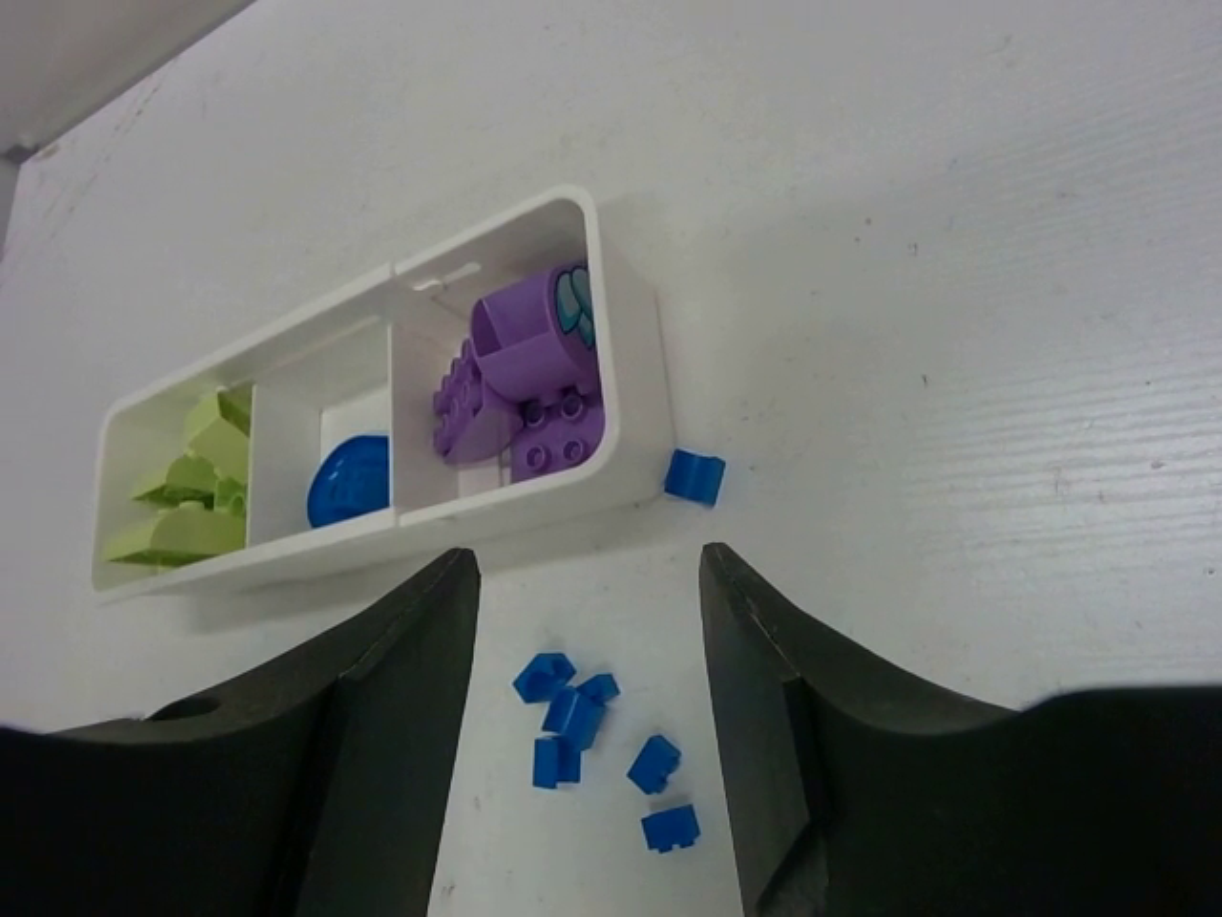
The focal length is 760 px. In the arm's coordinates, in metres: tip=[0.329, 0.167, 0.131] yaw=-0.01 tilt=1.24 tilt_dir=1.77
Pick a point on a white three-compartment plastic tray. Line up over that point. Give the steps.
White three-compartment plastic tray: pixel (350, 363)
Going straight down, the gripper lands at: (780, 612)
Gap right in the picture ≈ -0.171 m
Gap up in the picture ≈ 0.115 m
Picture right, in the arm's axes = (cos(yaw), sin(yaw)) = (cos(-0.01), sin(-0.01)) = (1.000, -0.010)
Picture up, in the arm's axes = (-sin(yaw), cos(yaw)) = (0.010, 1.000)
Move = gap right · picture right + gap up · picture up = -0.171 · (1.000, -0.010) + 0.115 · (0.010, 1.000) = (-0.170, 0.117) m
Target = tip + move = (0.329, 0.167) + (-0.170, 0.117) = (0.159, 0.284) m
Length of the move = √((-0.170)² + 0.117²) = 0.206 m
Already lined up (within 0.02 m)? 0.206 ≥ 0.02, so no
